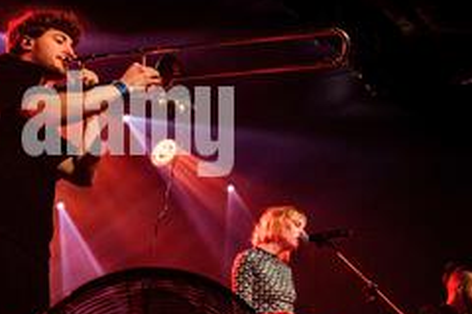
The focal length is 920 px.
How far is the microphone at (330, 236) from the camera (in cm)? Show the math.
Opposite edges: (304, 239), (351, 234)
Real size across the view ≈ 28.5 cm
Apparent size = √((351 − 304)² + (239 − 234)²) = 47 px
Depth = focal length × real size / apparent size = 920 × 28.5 / 47 = 557.9 cm
